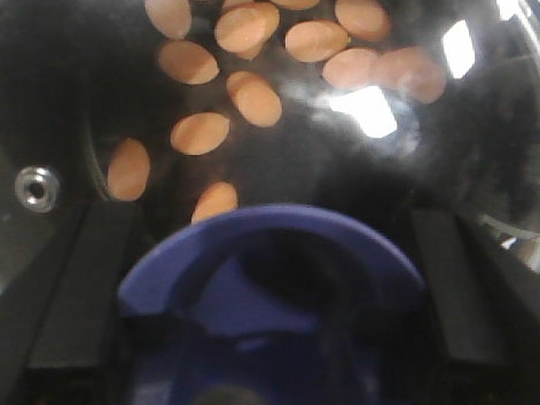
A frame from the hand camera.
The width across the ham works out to 2 cm.
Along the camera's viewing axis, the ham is 22 cm out.
